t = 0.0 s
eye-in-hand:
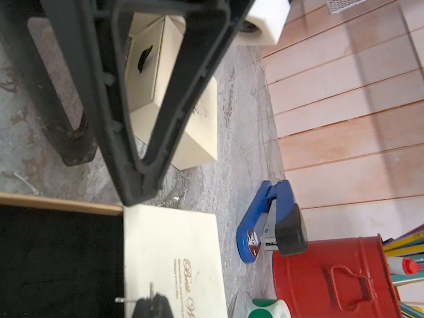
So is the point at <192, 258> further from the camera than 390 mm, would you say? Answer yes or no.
No.
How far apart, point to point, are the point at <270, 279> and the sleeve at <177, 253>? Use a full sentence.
A straight line from the point at <270, 279> to the sleeve at <177, 253> would be 251 mm long.
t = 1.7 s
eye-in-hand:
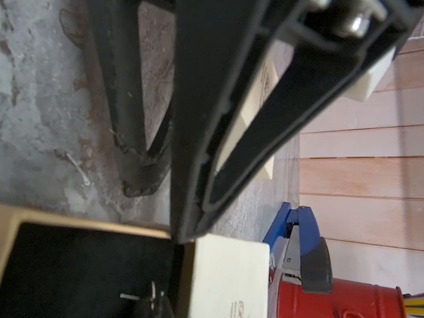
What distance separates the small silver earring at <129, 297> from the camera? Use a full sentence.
Relative to the camera, the small silver earring at <129, 297> sits at a depth of 89 mm.
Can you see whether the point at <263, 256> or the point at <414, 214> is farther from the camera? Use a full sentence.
Of the two, the point at <263, 256> and the point at <414, 214>, the farther is the point at <414, 214>.
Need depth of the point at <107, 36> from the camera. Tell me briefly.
The scene depth at the point at <107, 36> is 76 mm.
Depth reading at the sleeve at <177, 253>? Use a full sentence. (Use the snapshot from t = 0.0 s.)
The sleeve at <177, 253> lies at roughly 155 mm from the camera.
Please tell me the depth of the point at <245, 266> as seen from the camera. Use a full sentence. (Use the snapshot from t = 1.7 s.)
Along the camera's viewing axis, the point at <245, 266> is 141 mm out.
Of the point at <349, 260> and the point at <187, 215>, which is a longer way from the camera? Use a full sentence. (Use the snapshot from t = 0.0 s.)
Of the point at <349, 260> and the point at <187, 215>, the more remote from the camera is the point at <349, 260>.
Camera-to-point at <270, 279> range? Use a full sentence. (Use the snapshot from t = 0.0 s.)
Along the camera's viewing axis, the point at <270, 279> is 374 mm out.
